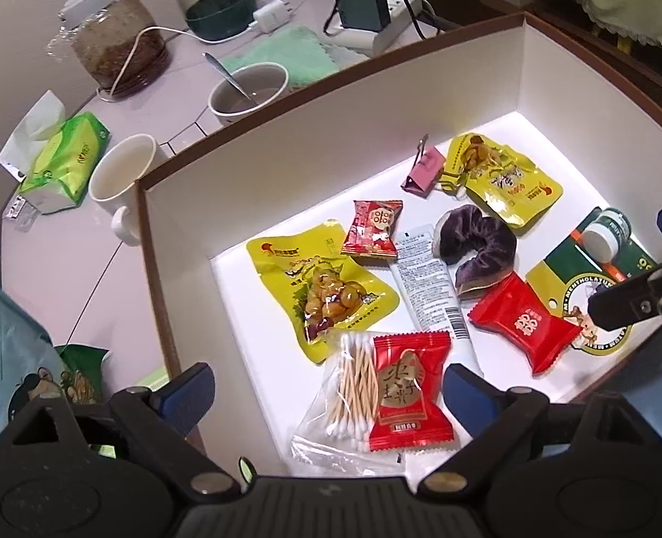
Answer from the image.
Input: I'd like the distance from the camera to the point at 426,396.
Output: Around 21.7 centimeters.
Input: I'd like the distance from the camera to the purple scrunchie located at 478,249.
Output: Around 27.3 centimeters.
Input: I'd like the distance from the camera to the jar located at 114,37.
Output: Around 47.8 centimeters.
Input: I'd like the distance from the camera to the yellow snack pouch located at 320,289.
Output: Around 29.0 centimeters.
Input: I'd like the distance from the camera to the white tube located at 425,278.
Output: Around 27.8 centimeters.
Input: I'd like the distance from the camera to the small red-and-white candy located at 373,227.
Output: Around 29.9 centimeters.
